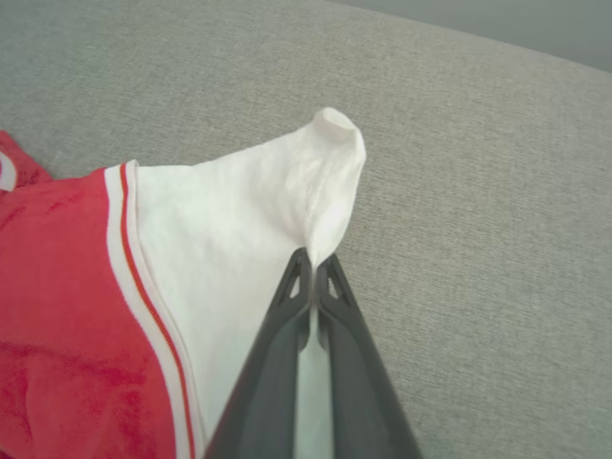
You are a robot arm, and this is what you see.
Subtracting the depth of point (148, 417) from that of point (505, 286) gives 0.055 m.
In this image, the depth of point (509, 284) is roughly 0.179 m.
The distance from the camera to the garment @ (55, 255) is 0.139 m.
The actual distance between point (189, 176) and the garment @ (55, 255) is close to 0.070 m.
